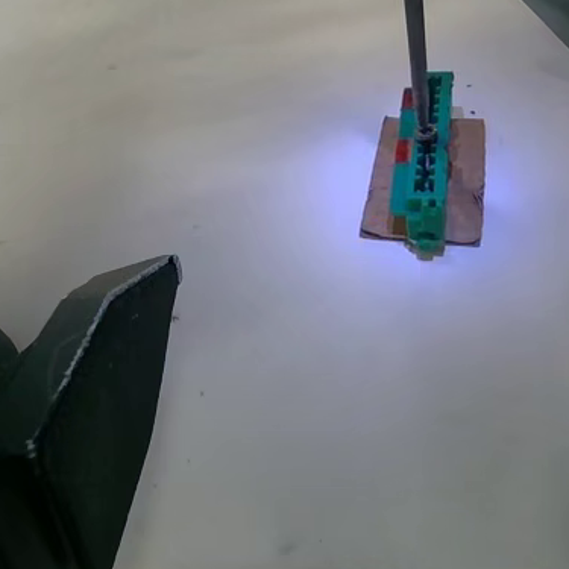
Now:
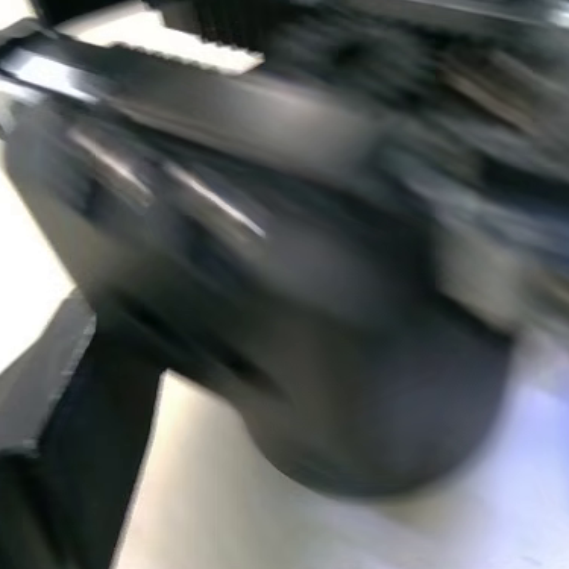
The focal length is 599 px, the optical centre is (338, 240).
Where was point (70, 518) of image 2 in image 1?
on the gripper
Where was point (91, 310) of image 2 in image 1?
on the gripper
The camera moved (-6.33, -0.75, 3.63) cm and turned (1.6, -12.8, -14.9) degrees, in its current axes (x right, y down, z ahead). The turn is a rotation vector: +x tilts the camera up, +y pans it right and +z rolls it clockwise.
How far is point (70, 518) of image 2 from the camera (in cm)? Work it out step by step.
Match in image 1: it moves with the camera, so can't triangulate
Estimated depth ≈ 6.5 cm
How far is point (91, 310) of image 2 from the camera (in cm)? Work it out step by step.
Match in image 1: it moves with the camera, so can't triangulate
Estimated depth ≈ 7.0 cm
